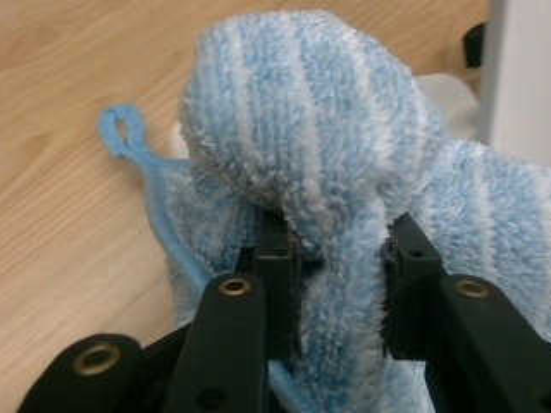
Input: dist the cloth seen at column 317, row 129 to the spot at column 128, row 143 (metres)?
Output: 0.130
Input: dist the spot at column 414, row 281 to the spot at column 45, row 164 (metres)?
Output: 0.181
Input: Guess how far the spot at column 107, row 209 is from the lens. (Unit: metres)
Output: 0.179
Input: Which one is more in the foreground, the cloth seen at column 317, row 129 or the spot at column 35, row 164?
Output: cloth seen at column 317, row 129
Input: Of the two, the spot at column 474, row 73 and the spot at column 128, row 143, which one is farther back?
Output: spot at column 474, row 73
